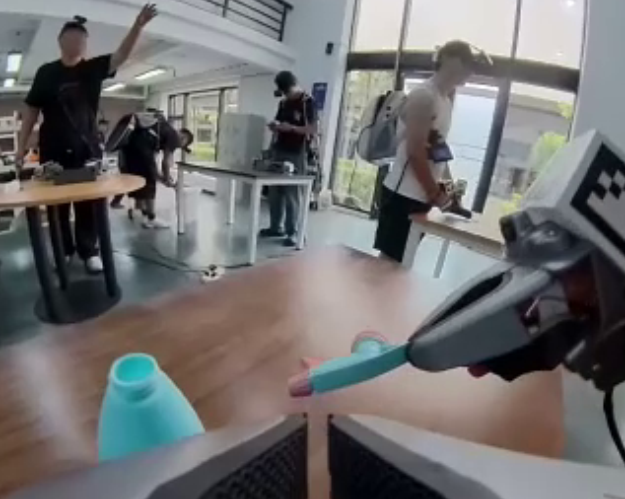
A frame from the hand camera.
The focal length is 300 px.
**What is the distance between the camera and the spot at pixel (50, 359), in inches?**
About 11.0 in

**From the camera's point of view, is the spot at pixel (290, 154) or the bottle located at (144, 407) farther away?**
The spot at pixel (290, 154)

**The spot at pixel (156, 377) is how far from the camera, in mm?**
About 140 mm

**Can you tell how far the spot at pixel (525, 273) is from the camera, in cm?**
About 16.3 cm

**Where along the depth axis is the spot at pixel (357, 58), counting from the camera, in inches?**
About 174.9 in

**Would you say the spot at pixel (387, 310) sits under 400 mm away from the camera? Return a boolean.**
False

